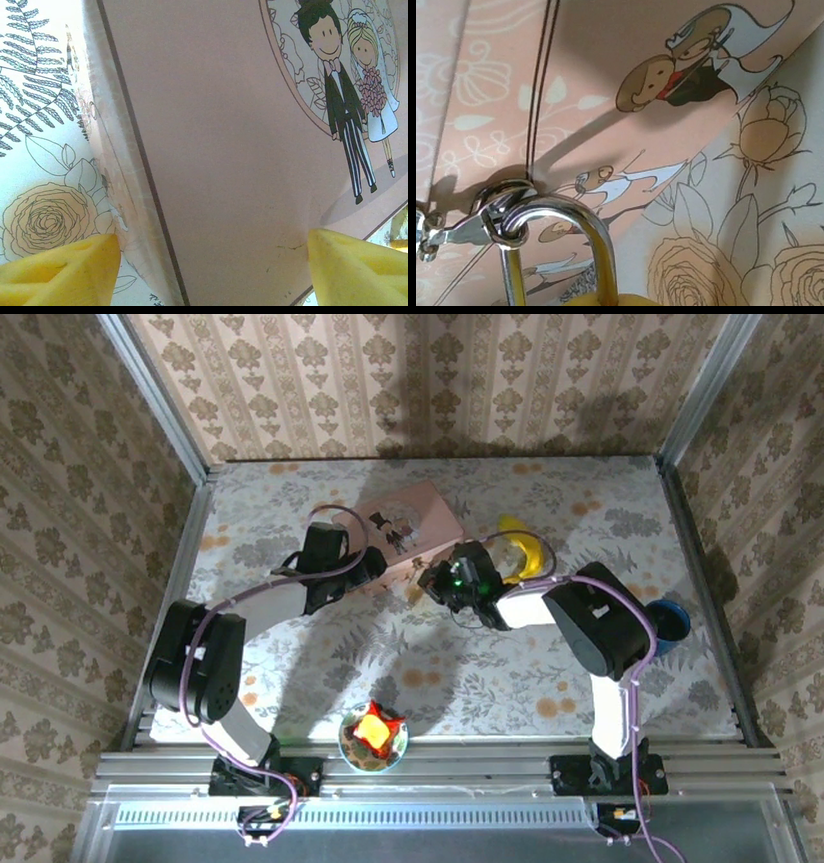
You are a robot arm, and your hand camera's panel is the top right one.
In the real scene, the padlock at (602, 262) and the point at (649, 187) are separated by 4 centimeters, point to point.
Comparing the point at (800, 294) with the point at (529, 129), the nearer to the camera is the point at (529, 129).
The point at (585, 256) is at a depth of 15 centimeters.
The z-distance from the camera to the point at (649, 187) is 12 centimeters.
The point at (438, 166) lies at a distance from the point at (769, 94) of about 7 centimeters.
